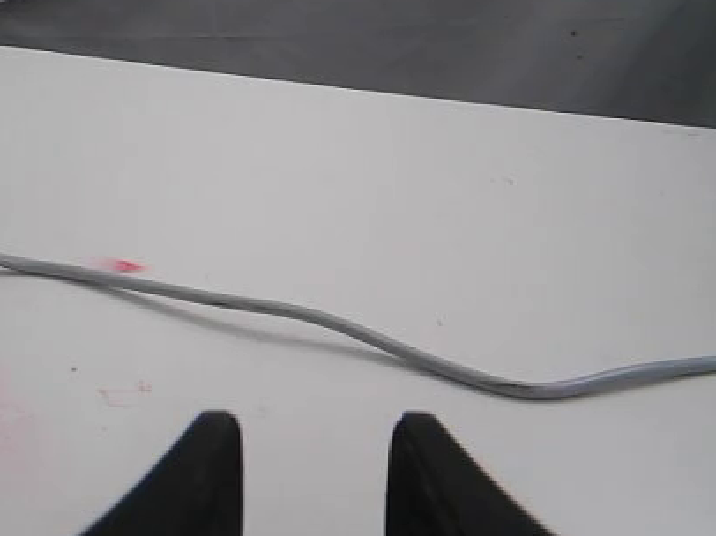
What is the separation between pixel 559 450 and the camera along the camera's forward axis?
375 mm

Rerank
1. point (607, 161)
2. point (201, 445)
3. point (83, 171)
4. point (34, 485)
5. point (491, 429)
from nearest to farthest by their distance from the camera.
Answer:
1. point (201, 445)
2. point (34, 485)
3. point (491, 429)
4. point (83, 171)
5. point (607, 161)

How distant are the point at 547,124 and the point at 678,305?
9.49 inches

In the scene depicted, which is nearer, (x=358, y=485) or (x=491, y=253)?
(x=358, y=485)

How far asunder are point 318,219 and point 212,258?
3.06 inches

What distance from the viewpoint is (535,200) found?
57.1 cm

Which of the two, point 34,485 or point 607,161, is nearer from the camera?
point 34,485

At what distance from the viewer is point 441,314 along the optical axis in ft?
1.481

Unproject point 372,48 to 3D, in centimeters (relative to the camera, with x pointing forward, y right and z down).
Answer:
(122.4, 2.0, -30.7)

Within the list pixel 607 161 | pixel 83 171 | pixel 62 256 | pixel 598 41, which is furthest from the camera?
pixel 598 41

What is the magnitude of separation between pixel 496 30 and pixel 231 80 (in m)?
0.584

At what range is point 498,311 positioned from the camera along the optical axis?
459mm

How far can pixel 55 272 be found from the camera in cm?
45.1

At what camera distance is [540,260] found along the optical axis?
50.7 cm

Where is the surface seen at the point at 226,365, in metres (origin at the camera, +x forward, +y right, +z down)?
(0.401, -0.061, 0.046)

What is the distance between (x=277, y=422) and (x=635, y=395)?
16.6 cm

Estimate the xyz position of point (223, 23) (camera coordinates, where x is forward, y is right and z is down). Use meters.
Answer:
(1.221, -0.190, -0.344)

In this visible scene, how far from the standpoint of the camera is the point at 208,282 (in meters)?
0.457

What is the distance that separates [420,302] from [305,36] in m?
0.842

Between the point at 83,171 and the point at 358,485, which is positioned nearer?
the point at 358,485

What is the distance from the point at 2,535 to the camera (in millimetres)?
308

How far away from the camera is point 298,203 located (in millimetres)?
542

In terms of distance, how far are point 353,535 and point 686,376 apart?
0.195 meters
